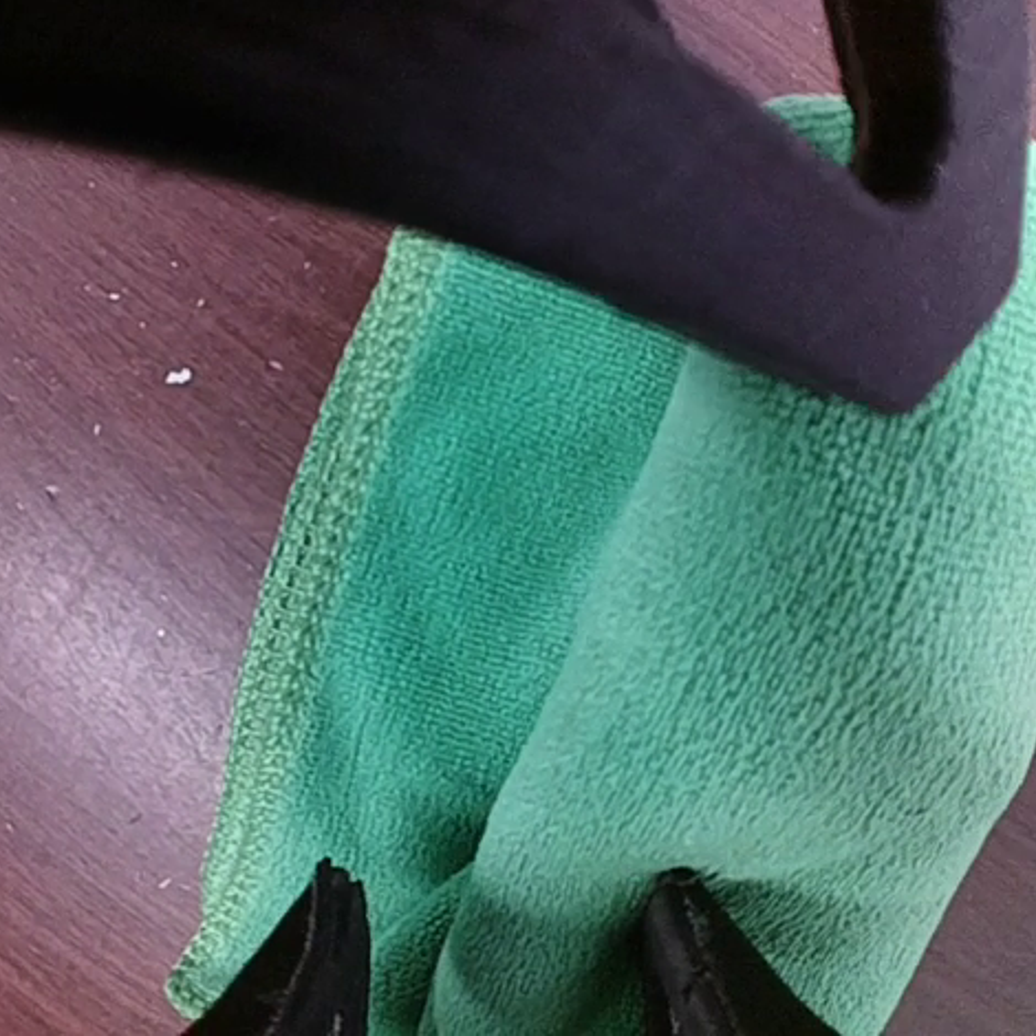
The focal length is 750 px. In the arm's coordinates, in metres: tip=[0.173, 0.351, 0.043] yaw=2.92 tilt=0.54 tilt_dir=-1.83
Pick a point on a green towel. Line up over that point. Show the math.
Green towel: at (620, 607)
Spot straight below the gripper: (503, 902)
Error right in the image ≈ 0.012 m
Error up in the image ≈ 0.042 m
Image right, in the arm's axes = (cos(yaw), sin(yaw)) = (cos(2.92), sin(2.92)) = (-0.976, 0.220)
Image up, in the arm's axes = (-sin(yaw), cos(yaw)) = (-0.220, -0.976)
Move = error right × image right + error up × image up = 0.012 × (-0.976, 0.220) + 0.042 × (-0.220, -0.976) = (-0.021, -0.038) m
Target = tip + move = (0.173, 0.351) + (-0.021, -0.038) = (0.152, 0.313) m
Length of the move = √((-0.021)² + (-0.038)²) = 0.043 m
Lined up already (within 0.02 m)? 0.043 ≥ 0.02, so no
